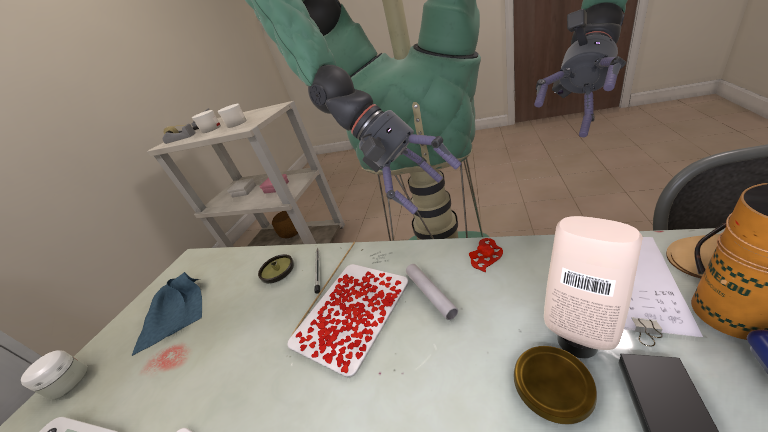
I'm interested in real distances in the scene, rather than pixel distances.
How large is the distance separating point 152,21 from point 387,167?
2232 millimetres

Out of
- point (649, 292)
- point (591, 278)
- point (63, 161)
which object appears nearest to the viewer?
point (591, 278)

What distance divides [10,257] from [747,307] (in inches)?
83.46

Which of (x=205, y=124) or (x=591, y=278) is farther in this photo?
(x=205, y=124)

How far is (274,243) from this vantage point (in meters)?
2.055

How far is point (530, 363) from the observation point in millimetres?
364

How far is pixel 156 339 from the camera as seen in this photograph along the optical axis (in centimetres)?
58.5

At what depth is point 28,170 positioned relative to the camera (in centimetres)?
130.3

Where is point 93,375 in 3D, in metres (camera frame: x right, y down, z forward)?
(-0.531, 0.291, 0.554)

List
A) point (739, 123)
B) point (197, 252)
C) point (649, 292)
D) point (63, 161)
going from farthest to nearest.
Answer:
1. point (739, 123)
2. point (63, 161)
3. point (197, 252)
4. point (649, 292)

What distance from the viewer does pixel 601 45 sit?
513mm

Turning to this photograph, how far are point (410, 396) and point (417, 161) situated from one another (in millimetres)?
376

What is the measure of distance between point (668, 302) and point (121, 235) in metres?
2.146

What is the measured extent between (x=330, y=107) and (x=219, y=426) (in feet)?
1.604

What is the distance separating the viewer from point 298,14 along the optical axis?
1.498 feet

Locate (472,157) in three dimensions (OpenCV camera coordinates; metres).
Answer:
(0.709, -0.468, 2.428)

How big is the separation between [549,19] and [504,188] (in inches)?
54.04

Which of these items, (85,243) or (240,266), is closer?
(240,266)

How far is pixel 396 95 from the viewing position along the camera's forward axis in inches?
29.15

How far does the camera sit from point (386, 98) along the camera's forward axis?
2.467 ft

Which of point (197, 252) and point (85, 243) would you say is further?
point (85, 243)

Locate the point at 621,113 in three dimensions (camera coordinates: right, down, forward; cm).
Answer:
(187.0, -80.7, 238.7)

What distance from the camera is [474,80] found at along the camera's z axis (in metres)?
0.760
